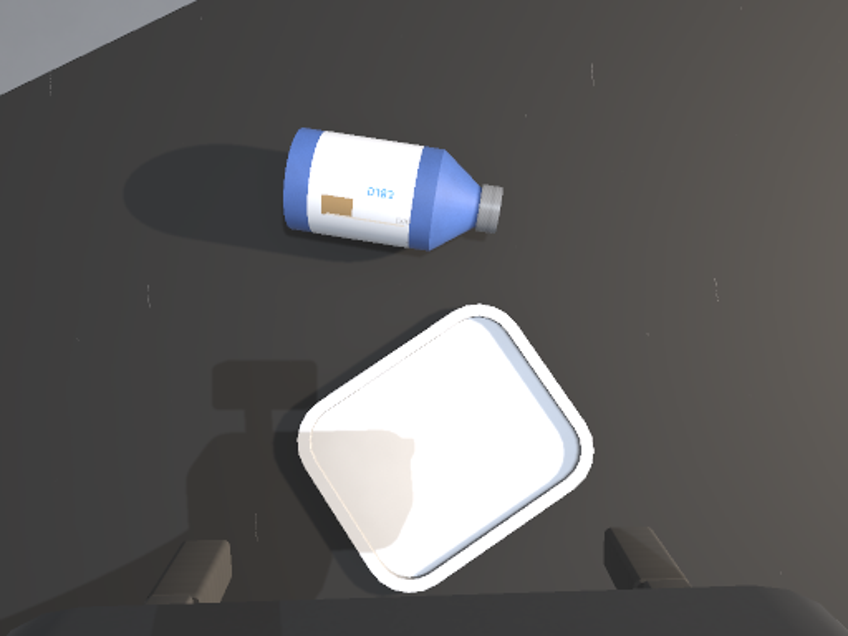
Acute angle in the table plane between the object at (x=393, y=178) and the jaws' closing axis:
11°
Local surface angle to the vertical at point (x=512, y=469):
90°
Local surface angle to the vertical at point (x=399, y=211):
56°
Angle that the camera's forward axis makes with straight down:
7°
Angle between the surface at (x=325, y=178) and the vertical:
79°
